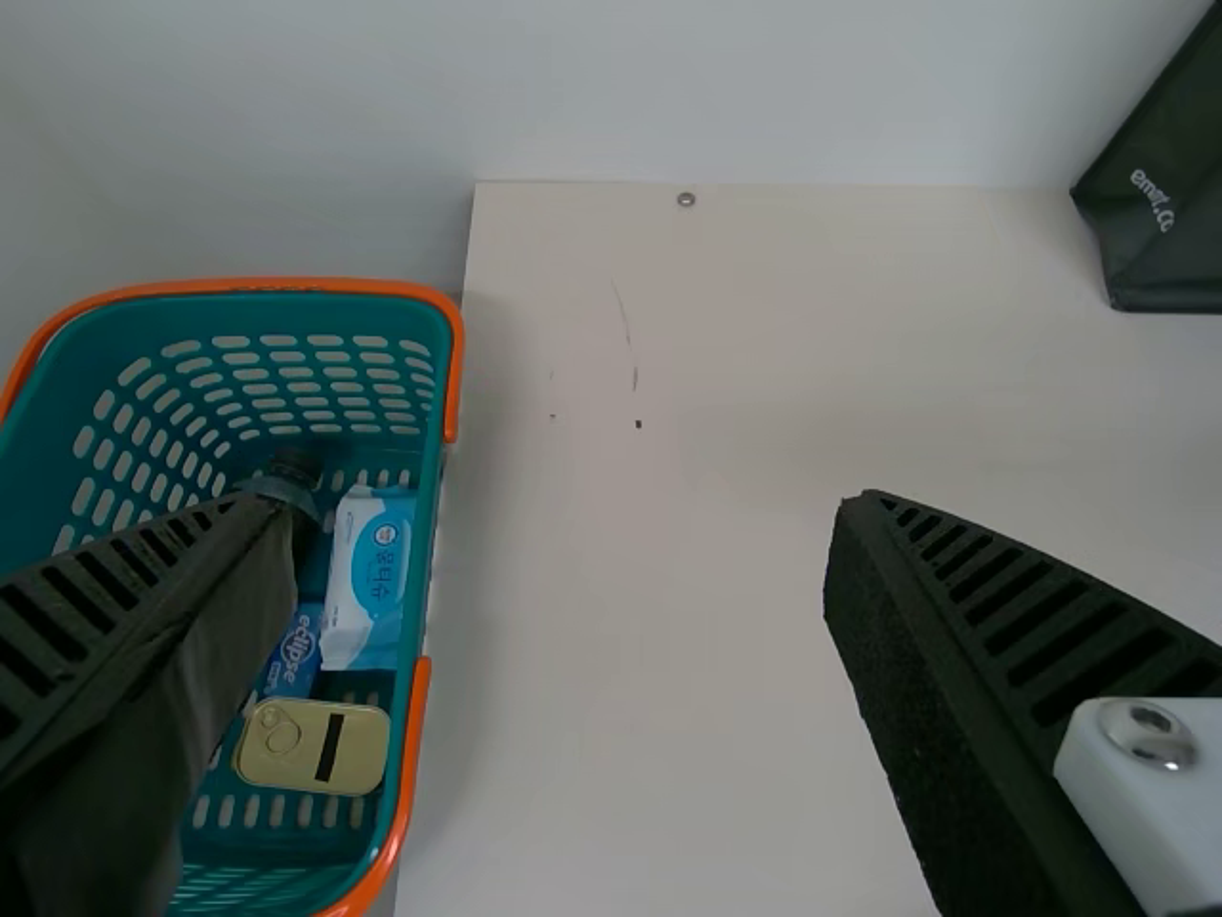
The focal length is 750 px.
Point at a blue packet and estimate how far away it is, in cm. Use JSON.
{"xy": [294, 656], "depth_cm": 54.3}
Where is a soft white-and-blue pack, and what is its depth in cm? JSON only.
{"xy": [367, 574], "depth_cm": 54.4}
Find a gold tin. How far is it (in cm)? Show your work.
Pixel: (312, 744)
Edges: (306, 791), (315, 700)
Size in pixels = sqrt((315 - 306)^2 + (791 - 700)^2) = 91 px
Real size ≈ 5.7 cm
Distance from the camera = focal length * real size / size in pixels = 750 * 5.7 / 91 = 47.0 cm
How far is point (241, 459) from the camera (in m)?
0.62
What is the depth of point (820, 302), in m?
0.55
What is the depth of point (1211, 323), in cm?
54.2
